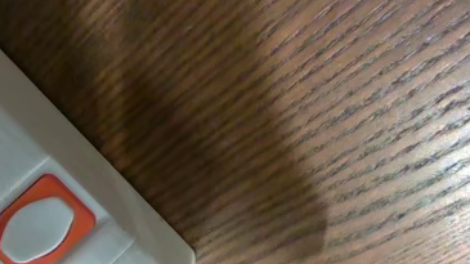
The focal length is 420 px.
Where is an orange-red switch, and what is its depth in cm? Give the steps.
Location: (47, 220)
Edges: (2, 262), (74, 195)
Size in pixels = √((74 − 2)² + (262 − 195)²) = 98 px
Physical size ≈ 2.2 cm
Depth = focal length × physical size / size in pixels = 420 × 2.2 / 98 = 9.4 cm
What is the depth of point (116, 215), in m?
0.09
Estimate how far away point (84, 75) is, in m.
0.10
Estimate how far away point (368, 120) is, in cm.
9.9
